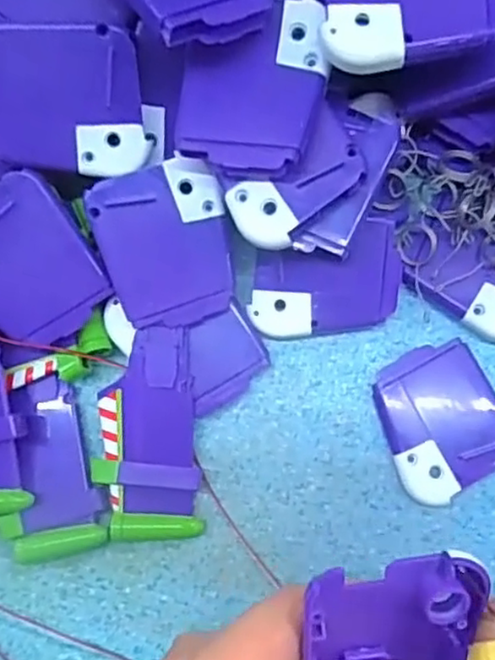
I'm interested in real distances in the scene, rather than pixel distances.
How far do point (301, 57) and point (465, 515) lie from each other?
19.2cm

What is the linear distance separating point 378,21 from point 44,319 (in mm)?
165

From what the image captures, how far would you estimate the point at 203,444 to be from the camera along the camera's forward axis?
11.27 inches

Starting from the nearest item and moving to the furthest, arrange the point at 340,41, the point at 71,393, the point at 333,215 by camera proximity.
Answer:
the point at 340,41 < the point at 333,215 < the point at 71,393

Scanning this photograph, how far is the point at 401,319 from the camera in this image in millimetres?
287

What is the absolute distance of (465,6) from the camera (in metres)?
0.227

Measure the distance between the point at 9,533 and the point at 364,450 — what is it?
0.153m

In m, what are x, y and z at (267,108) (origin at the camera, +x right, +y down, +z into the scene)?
(0.007, -0.078, 0.242)

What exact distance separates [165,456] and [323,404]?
71mm

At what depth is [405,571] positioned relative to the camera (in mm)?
178

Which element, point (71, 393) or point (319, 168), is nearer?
point (319, 168)

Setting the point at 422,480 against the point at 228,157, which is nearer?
the point at 228,157

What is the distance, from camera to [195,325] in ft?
0.911

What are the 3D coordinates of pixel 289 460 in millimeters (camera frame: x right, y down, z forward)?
(18, 57, 282)

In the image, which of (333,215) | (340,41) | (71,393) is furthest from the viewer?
(71,393)

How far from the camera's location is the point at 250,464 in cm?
28.3

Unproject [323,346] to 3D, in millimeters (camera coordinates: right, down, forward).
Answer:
(33, 7, 288)

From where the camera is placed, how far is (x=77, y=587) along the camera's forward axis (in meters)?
0.282

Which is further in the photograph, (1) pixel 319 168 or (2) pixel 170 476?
(2) pixel 170 476

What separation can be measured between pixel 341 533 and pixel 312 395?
0.061m

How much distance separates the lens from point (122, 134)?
0.852 feet

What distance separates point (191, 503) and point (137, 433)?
0.122ft

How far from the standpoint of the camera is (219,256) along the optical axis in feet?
0.883
